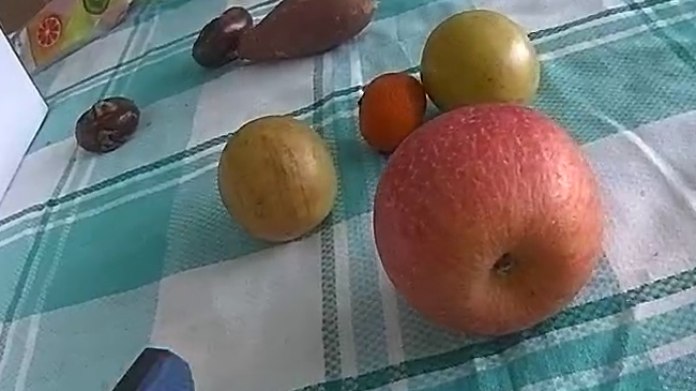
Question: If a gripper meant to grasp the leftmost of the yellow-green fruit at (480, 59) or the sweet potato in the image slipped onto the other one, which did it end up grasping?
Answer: the yellow-green fruit

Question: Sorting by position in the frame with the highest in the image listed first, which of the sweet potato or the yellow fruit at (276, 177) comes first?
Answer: the sweet potato

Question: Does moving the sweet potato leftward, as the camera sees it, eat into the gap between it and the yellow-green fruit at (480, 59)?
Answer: no

